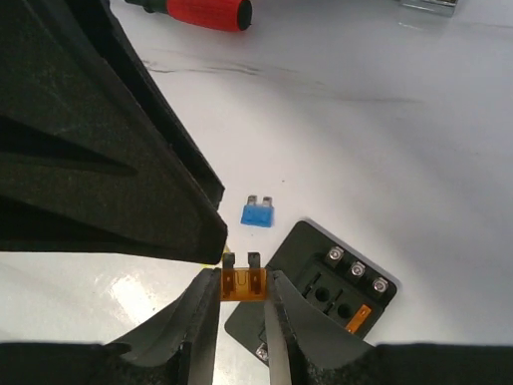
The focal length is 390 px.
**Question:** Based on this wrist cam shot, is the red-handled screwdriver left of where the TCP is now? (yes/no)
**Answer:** yes

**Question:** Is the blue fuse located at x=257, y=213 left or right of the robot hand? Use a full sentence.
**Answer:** For alignment with the blue fuse located at x=257, y=213, the direction of travel is right.

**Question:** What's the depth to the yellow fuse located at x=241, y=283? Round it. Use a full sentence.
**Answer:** The camera sees the yellow fuse located at x=241, y=283 at a depth of 15 centimeters.

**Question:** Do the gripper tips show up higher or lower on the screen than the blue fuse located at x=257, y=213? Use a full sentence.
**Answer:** The gripper tips are lower in the picture.

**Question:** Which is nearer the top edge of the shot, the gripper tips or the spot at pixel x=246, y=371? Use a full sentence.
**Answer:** The gripper tips are closer to the top edge than the spot at pixel x=246, y=371.

